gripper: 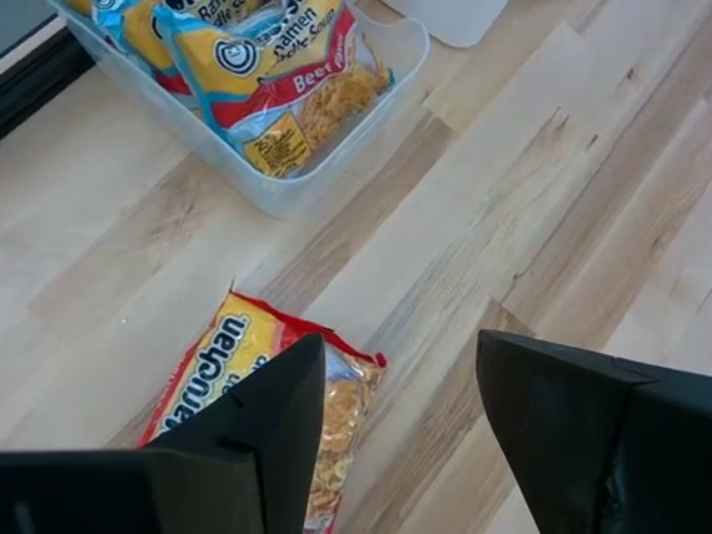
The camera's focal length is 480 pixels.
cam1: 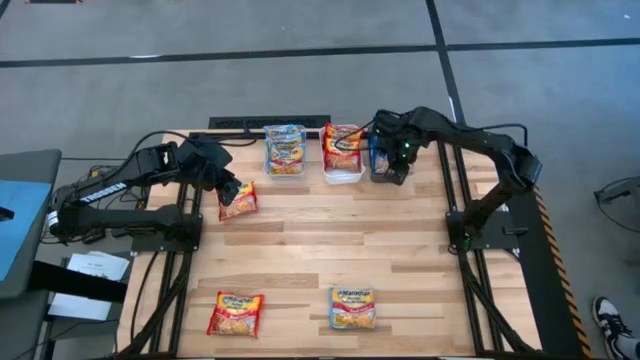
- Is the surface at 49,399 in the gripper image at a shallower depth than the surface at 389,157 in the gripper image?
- Yep.
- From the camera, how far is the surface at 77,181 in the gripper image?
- 315 mm.
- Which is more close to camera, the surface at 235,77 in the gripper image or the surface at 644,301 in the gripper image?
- The surface at 235,77 in the gripper image.
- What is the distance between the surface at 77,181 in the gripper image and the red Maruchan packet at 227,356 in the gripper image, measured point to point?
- 158 mm.
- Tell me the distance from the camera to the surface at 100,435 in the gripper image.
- 279 mm.
